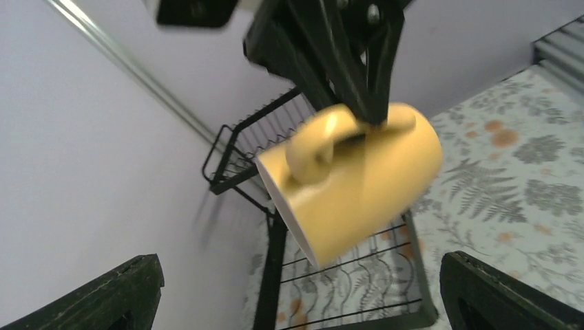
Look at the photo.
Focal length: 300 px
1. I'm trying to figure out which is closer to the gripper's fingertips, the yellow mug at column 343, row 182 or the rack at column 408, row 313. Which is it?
yellow mug
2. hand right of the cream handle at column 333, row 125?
no
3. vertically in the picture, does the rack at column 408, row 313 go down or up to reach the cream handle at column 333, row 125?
up
